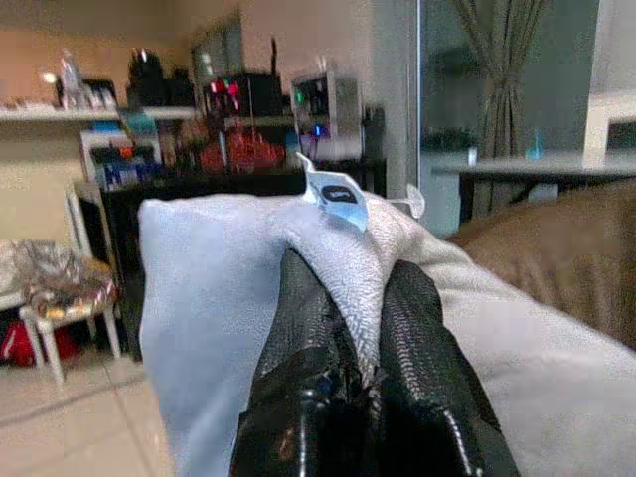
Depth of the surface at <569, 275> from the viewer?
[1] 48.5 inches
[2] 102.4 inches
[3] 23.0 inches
3
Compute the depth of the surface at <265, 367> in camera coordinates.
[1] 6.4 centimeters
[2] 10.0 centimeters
1
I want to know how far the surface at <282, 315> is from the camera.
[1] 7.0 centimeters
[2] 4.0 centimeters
1
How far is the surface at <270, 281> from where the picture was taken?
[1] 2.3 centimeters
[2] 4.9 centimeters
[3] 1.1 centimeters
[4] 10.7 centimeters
4
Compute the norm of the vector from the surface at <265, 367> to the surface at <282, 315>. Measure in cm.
0.9 centimeters.
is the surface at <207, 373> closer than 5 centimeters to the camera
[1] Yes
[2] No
2
